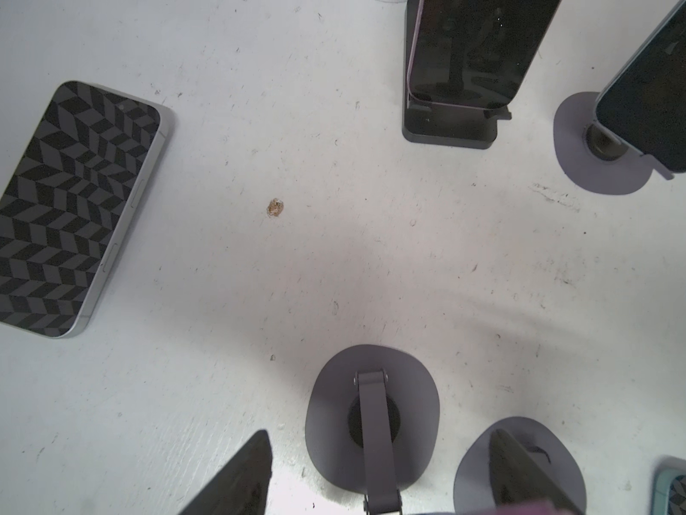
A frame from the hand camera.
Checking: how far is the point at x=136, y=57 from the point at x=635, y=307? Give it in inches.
~15.8 in

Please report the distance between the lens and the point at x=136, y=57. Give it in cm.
~23.7 cm

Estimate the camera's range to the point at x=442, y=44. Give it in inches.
~6.7 in

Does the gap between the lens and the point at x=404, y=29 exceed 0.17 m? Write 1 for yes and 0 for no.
1

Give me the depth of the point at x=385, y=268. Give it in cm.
~19.8 cm

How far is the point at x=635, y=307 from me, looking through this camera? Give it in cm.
~18.8 cm

